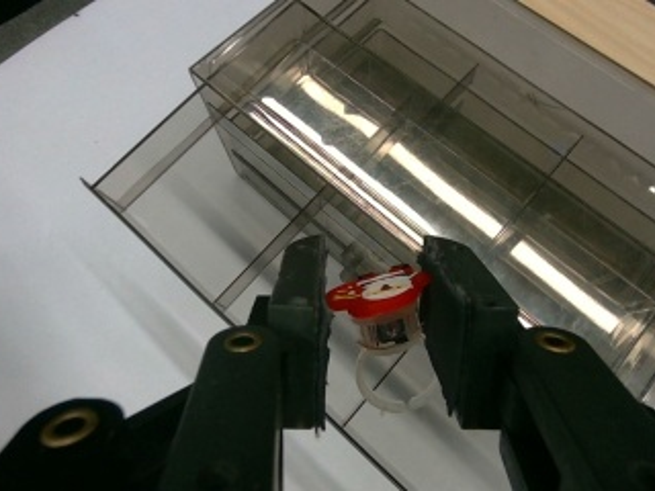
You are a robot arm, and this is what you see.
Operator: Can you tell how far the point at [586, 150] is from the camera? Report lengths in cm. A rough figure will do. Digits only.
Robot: 23
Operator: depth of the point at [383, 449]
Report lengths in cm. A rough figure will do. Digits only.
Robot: 24
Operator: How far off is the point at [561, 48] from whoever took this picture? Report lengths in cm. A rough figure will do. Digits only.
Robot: 20
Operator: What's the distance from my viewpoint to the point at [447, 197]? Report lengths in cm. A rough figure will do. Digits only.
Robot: 19
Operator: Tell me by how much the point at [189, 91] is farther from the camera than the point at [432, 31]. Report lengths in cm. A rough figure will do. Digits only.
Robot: 8
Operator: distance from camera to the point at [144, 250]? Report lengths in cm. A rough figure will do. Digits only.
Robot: 28
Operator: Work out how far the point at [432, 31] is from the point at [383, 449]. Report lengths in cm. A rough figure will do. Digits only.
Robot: 23
